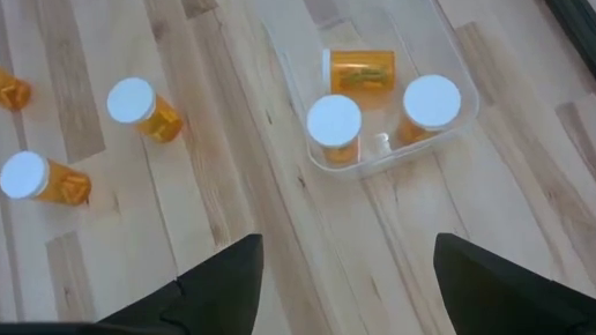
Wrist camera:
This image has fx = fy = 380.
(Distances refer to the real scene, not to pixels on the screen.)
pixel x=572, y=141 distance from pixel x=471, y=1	6.9 inches.
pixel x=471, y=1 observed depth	15.4 inches.
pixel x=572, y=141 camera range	13.3 inches.
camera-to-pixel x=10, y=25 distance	19.3 inches.
